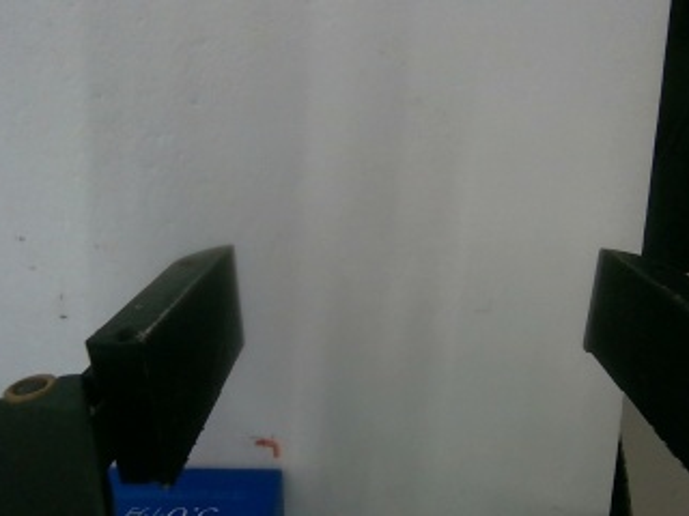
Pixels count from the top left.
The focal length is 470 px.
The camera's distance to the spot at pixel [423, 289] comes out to 0.177 m.
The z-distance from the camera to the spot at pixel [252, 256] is 0.175 m.
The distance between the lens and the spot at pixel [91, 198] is 0.172 m.
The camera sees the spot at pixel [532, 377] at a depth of 0.183 m.
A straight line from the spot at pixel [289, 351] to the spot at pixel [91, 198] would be 0.091 m long.
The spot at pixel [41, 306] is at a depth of 0.180 m.
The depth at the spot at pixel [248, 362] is 0.183 m.
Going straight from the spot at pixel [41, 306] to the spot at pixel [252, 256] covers 0.082 m.
